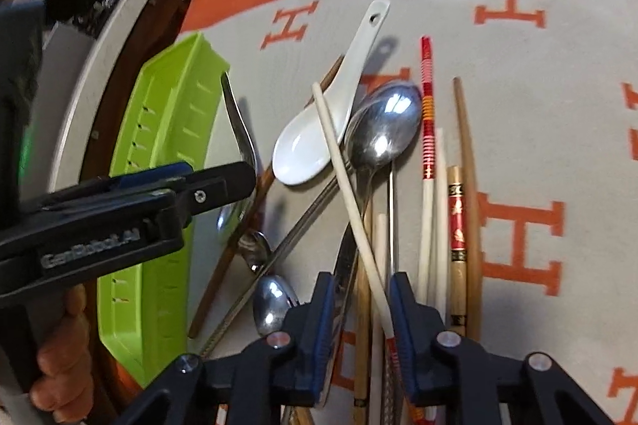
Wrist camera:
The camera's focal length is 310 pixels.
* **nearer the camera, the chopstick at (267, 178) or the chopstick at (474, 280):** The chopstick at (474, 280).
